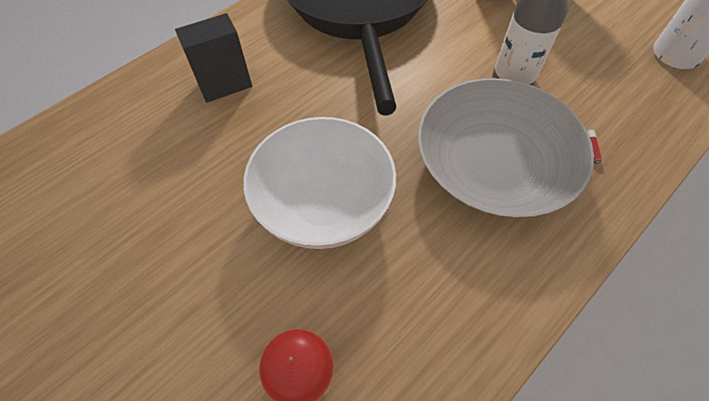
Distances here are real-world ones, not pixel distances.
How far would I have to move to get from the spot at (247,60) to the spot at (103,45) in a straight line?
1347 mm
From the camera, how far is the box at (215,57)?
537 mm
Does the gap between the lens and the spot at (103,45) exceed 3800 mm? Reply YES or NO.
NO
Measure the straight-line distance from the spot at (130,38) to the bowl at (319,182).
1524 mm
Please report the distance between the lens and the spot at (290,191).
512 mm
